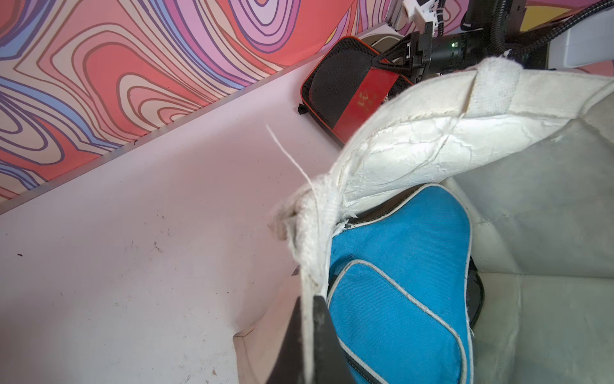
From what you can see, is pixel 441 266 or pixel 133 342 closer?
pixel 441 266

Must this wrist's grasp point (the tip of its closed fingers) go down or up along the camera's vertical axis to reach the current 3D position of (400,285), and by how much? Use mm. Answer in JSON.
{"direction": "down", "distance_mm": 52}

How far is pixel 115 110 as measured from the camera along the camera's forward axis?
0.40 metres

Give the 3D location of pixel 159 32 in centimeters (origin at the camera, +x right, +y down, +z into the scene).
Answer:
(-25.3, -24.9, 36.5)

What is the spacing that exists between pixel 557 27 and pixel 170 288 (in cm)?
62.9

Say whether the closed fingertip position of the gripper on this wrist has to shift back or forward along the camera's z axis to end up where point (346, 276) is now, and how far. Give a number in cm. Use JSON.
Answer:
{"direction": "forward", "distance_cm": 14.1}

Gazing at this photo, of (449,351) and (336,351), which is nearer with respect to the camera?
(336,351)

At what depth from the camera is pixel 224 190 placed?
0.41 metres

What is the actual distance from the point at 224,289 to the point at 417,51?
0.49 meters

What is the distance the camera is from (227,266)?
1.174ft

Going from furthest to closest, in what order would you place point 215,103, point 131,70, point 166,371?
point 215,103
point 131,70
point 166,371

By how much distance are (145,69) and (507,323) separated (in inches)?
25.53

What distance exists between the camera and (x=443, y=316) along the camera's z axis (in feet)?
0.80

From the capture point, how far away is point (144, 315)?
0.32 meters

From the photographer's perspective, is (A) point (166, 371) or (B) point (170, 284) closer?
(A) point (166, 371)

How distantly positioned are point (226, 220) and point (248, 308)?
0.469 ft

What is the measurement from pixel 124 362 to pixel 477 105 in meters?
0.48

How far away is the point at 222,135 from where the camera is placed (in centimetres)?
46.4

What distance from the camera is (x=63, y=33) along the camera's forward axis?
0.978 feet

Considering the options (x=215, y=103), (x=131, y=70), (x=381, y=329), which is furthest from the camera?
(x=215, y=103)

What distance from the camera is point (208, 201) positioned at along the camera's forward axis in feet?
1.32

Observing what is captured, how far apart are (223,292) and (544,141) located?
1.350 feet

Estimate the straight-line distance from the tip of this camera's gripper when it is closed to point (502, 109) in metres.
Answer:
0.17

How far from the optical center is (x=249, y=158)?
445mm

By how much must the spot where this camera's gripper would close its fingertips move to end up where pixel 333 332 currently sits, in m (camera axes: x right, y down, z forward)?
(0.008, -0.005, -0.022)

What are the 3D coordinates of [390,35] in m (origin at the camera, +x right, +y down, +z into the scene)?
(0.242, -0.420, 0.627)

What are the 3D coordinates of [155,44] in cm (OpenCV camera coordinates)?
(-26.5, -23.6, 37.2)
